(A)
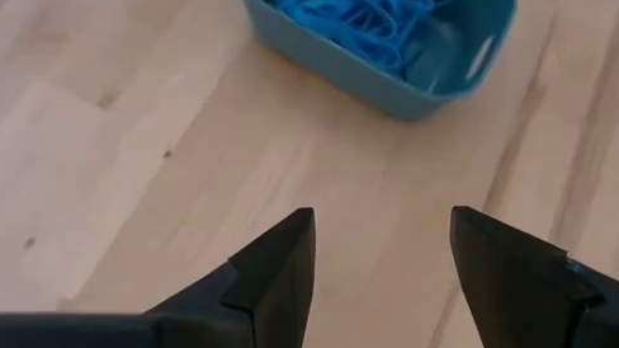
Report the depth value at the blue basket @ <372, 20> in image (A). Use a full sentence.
The camera sees the blue basket @ <372, 20> in image (A) at a depth of 10.1 in.
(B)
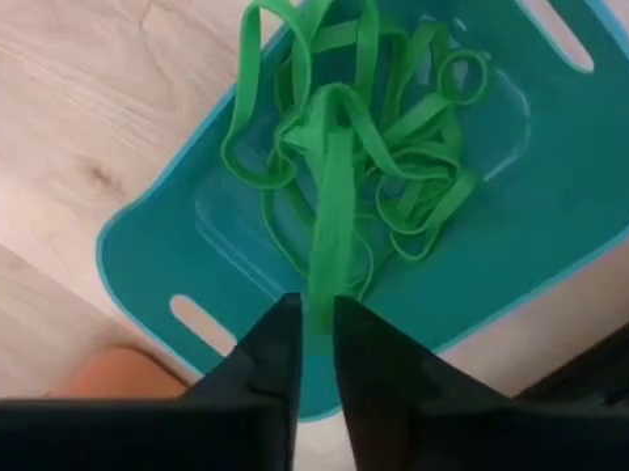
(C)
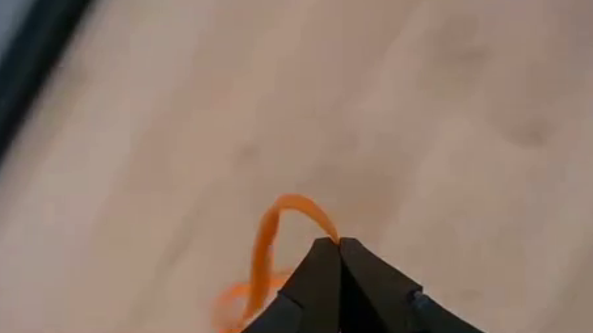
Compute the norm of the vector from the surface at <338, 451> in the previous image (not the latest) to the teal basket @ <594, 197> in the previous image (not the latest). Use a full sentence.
As the crow flies, the surface at <338, 451> in the previous image (not the latest) to the teal basket @ <594, 197> in the previous image (not the latest) is 7.7 in.
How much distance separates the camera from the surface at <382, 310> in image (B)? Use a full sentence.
The z-distance from the camera to the surface at <382, 310> in image (B) is 6.7 in.
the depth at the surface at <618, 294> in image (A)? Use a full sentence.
Seen from the camera, the surface at <618, 294> in image (A) lies at a depth of 2.3 in.
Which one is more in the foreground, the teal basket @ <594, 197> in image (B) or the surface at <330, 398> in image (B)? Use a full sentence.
Comparing the teal basket @ <594, 197> in image (B) and the surface at <330, 398> in image (B), the smaller distance from the camera belongs to the teal basket @ <594, 197> in image (B).
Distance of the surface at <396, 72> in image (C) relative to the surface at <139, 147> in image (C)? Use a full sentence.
The surface at <139, 147> in image (C) and the surface at <396, 72> in image (C) are 5.9 in apart.
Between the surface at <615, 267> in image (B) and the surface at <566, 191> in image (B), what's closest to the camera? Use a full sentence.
Between the surface at <615, 267> in image (B) and the surface at <566, 191> in image (B), the lens is nearest to the surface at <566, 191> in image (B).
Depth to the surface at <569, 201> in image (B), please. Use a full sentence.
Looking through the camera, the surface at <569, 201> in image (B) is about 5.2 in away.
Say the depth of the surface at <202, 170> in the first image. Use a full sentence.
Judging by eye, the surface at <202, 170> in the first image is 9.9 in from the camera.
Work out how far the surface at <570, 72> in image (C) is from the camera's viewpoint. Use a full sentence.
The surface at <570, 72> in image (C) sits 8.6 in from the camera.
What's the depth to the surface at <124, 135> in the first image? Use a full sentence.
The estimated depth of the surface at <124, 135> in the first image from the camera is 10.0 in.
